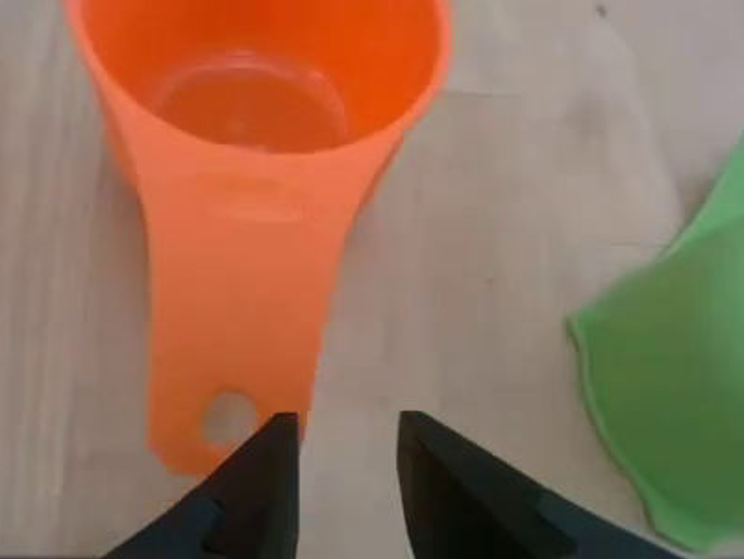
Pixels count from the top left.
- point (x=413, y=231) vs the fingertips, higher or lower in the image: higher
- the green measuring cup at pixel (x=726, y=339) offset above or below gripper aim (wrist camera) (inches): up by 0.3
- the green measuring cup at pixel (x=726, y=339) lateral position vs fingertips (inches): right by 3.3
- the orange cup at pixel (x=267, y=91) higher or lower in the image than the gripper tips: higher
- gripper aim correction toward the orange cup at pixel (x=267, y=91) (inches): left by 0.6, up by 2.4
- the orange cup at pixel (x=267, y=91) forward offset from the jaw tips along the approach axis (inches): 3.6
